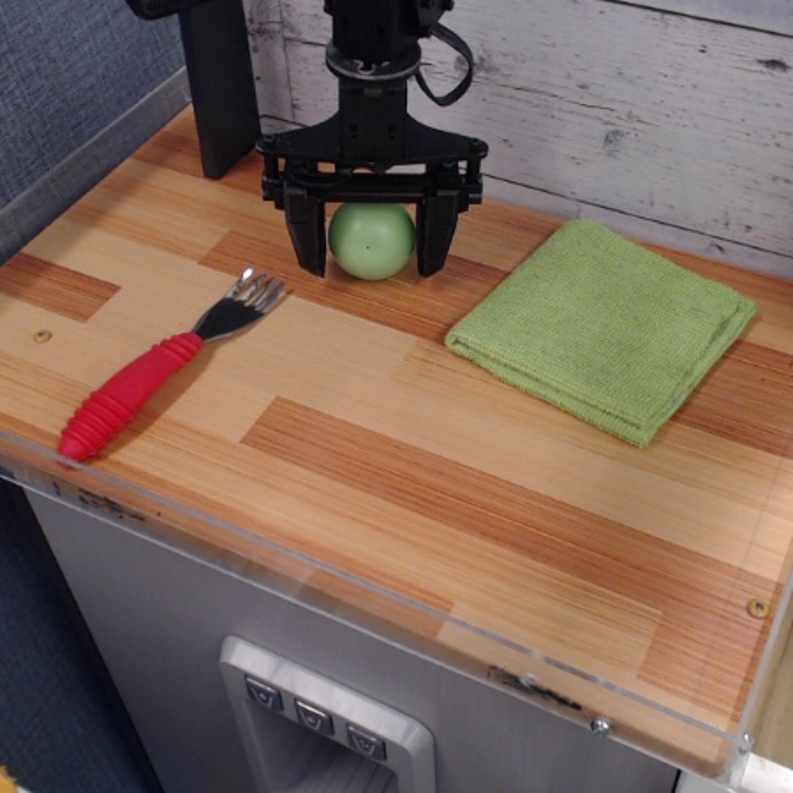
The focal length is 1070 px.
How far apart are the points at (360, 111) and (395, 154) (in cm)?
2.6
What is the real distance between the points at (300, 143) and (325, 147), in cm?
1.1
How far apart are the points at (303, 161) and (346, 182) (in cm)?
2.1
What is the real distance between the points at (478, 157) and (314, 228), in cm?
8.1
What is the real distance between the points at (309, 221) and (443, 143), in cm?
7.0
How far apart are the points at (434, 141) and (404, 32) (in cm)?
6.2
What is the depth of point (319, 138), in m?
0.48
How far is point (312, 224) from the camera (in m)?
0.49
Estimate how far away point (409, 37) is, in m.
0.44
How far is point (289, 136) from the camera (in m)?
0.48
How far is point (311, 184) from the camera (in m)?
0.48
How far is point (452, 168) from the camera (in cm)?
48.6
